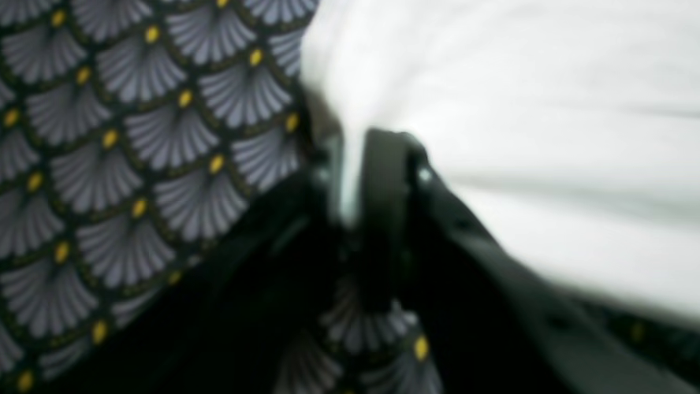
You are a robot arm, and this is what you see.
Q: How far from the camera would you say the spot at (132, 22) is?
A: 6.0 inches.
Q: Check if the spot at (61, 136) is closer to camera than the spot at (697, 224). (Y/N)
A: N.
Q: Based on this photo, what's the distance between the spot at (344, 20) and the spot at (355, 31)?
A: 0.2 inches.
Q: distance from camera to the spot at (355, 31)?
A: 5.2 inches.
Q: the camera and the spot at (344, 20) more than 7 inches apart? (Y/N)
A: N.
